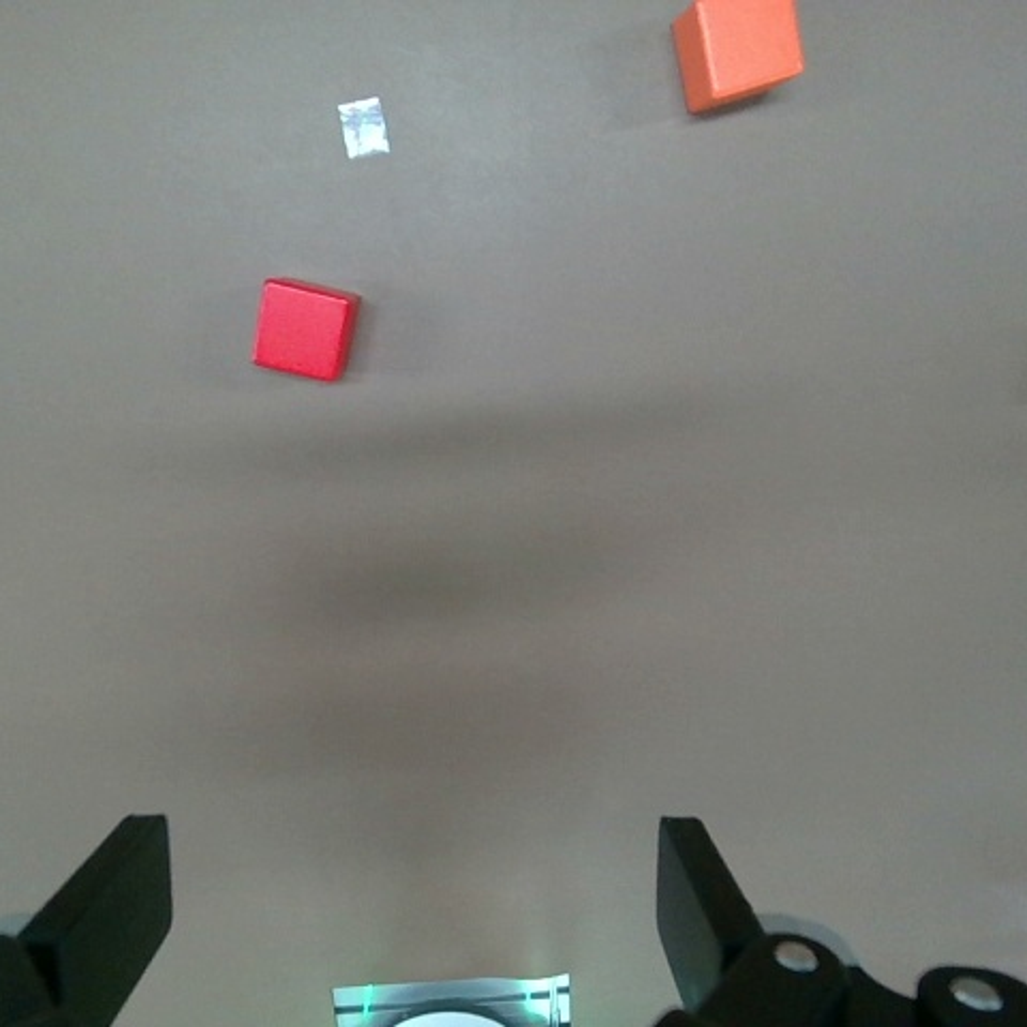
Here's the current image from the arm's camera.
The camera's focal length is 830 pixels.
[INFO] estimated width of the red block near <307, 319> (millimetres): 51
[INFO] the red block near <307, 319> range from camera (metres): 0.469
